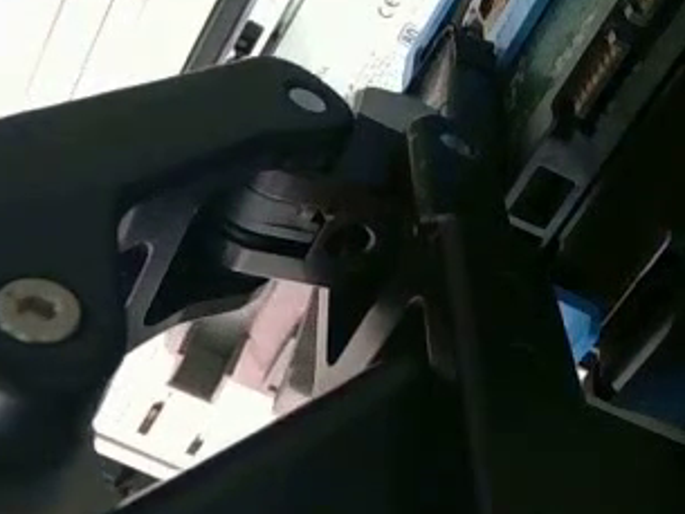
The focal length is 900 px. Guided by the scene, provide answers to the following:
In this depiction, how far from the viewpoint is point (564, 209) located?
0.127 meters

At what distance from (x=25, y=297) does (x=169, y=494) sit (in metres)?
0.020

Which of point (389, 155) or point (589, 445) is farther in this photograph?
point (389, 155)

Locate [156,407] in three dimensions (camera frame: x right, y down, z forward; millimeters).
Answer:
(-136, 110, 707)

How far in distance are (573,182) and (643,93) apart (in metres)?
0.017

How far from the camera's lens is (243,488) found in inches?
2.72

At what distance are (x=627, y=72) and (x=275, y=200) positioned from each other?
1.98 inches

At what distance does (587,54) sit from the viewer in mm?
119

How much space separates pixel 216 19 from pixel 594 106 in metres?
0.221

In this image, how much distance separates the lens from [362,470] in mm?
74

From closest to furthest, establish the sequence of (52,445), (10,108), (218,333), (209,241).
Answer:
(52,445), (209,241), (10,108), (218,333)

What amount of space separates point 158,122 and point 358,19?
0.777 feet

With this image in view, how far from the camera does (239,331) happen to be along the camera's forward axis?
63.2 cm

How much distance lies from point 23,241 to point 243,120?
32 mm

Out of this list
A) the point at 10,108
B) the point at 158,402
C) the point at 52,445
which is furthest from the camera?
the point at 158,402

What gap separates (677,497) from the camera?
0.265ft

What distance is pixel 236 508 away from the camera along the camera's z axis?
0.067 metres

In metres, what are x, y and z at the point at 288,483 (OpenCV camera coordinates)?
(-0.004, 0.017, 0.071)

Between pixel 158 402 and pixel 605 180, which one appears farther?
pixel 158 402

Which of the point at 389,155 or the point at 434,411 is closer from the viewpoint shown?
the point at 434,411

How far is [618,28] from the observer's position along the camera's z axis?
0.115 metres

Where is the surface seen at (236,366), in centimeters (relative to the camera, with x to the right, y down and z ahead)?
(-7.1, 7.5, 64.8)

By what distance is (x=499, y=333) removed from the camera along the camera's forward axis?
8.3 centimetres
